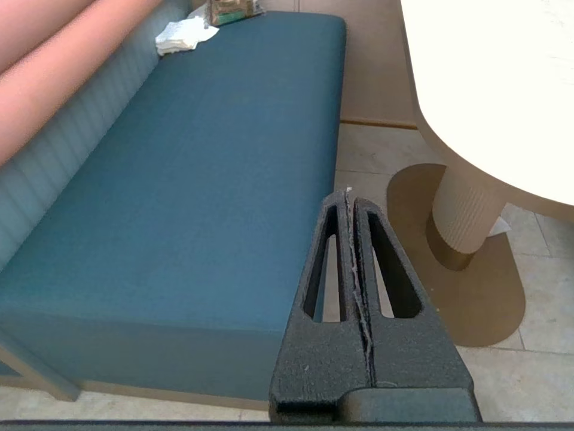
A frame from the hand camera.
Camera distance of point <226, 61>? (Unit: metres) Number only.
1.094

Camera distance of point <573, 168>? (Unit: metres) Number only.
0.353

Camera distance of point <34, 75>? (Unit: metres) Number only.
0.604

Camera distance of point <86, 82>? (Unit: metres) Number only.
0.816

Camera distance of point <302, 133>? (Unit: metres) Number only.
0.855

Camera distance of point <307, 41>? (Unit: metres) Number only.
1.188

